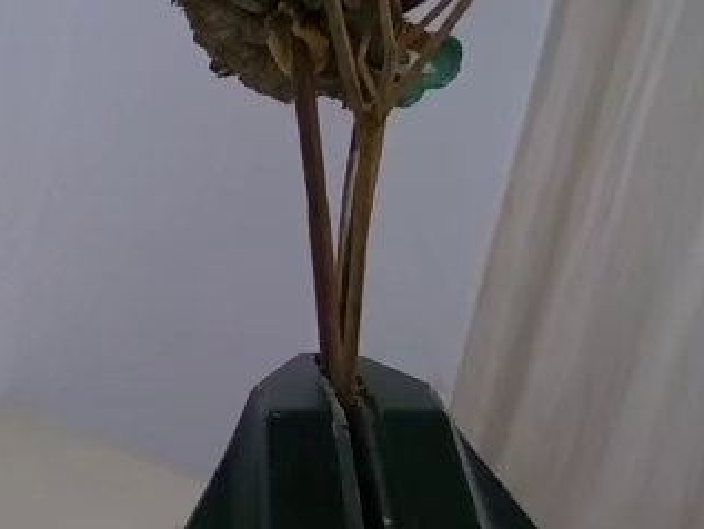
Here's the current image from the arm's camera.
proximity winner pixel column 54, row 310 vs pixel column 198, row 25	pixel column 198, row 25
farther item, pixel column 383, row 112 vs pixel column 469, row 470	pixel column 383, row 112
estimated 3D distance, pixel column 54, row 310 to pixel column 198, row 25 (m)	0.82
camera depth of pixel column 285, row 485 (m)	0.07
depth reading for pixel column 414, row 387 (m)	0.08
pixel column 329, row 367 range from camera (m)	0.09
